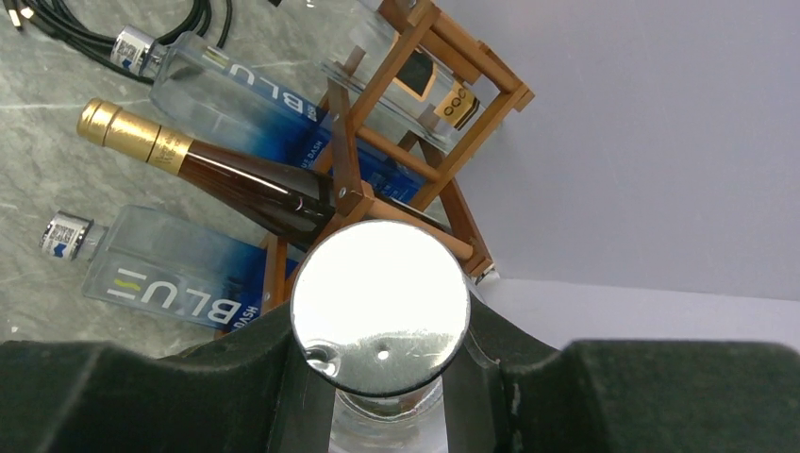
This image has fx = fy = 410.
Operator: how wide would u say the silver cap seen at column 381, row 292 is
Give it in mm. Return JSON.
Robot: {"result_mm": 35}
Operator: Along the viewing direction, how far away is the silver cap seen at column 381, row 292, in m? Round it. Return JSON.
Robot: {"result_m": 0.08}
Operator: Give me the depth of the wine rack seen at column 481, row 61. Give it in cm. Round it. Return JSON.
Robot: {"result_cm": 33}
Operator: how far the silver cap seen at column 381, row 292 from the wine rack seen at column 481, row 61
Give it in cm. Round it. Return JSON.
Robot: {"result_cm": 30}
